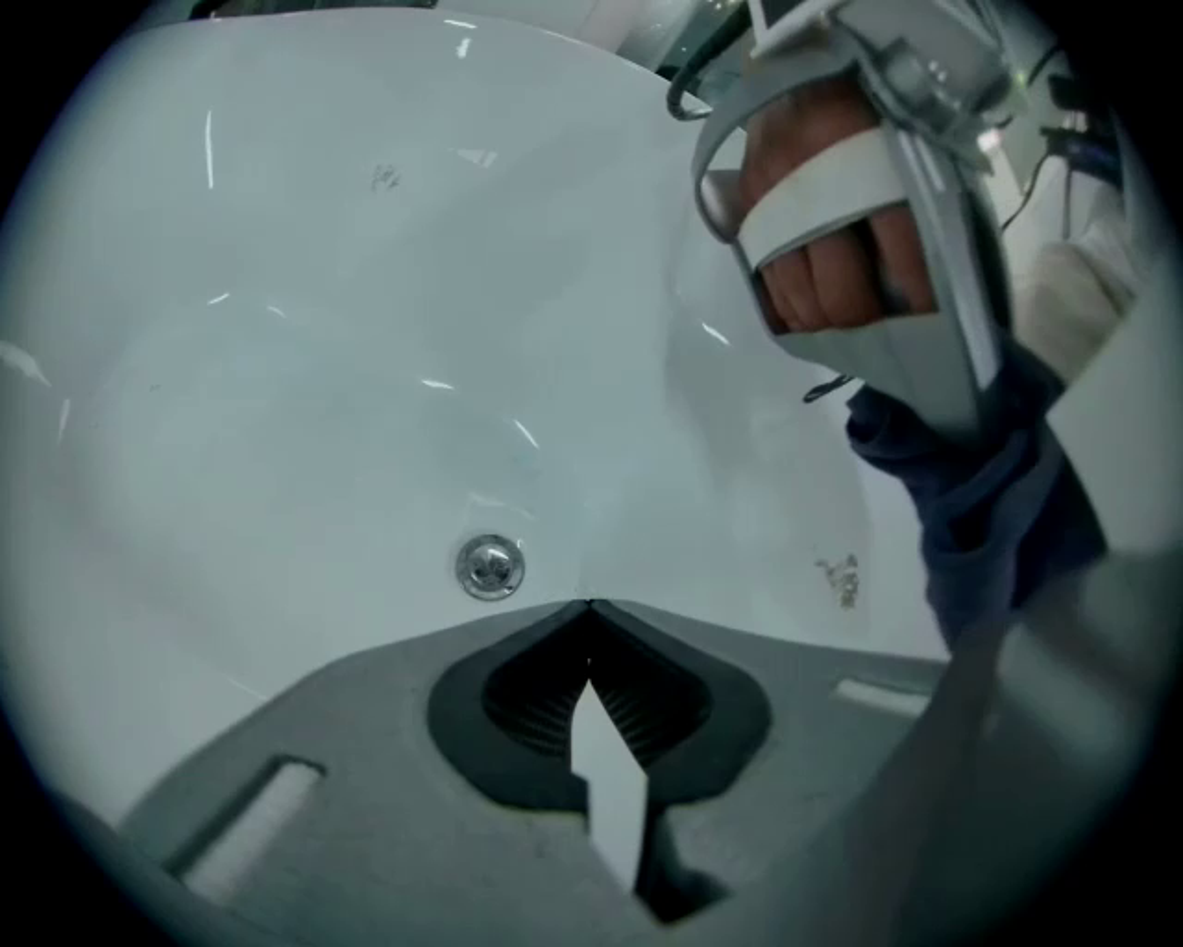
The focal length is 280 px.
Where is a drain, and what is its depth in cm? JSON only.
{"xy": [487, 566], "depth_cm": 27.6}
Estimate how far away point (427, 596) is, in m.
0.249
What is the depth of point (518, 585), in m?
0.281
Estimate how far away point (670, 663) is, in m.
0.063
